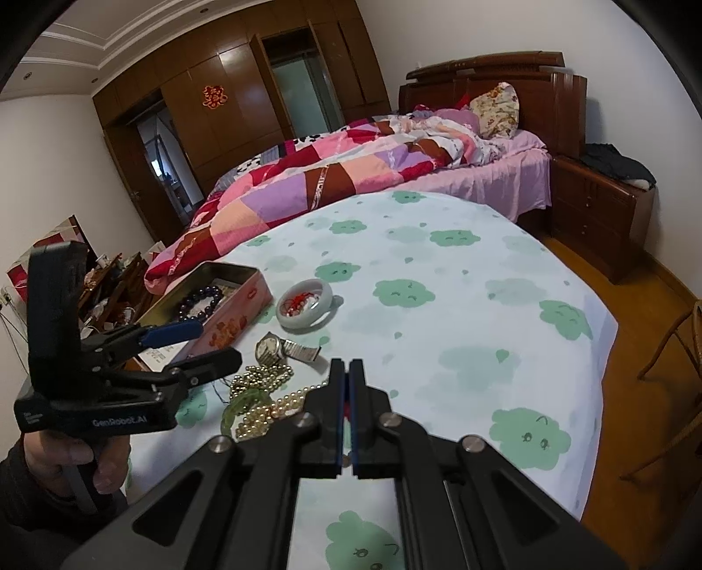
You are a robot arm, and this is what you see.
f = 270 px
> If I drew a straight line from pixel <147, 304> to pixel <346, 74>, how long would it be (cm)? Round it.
333 centimeters
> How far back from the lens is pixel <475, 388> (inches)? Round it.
7 inches
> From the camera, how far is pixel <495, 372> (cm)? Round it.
18 centimeters
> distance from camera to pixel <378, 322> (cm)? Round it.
27 centimeters
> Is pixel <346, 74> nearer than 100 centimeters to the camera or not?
no
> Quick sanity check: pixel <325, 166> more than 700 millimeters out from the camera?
yes
